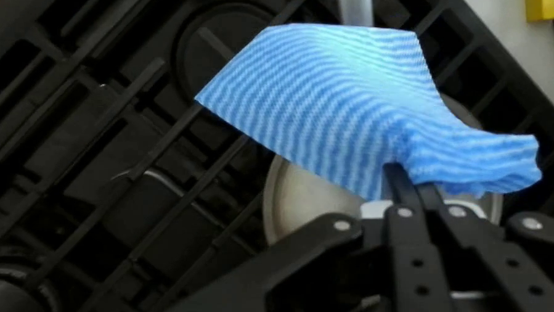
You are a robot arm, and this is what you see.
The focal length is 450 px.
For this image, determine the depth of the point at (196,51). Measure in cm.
about 44.8 cm
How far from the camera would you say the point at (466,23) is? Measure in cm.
about 41.8 cm
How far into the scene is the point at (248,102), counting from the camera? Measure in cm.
about 20.3 cm
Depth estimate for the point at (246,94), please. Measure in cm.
about 20.5 cm
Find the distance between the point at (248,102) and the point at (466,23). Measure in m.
about 0.309 m
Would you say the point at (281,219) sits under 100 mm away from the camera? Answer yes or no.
no
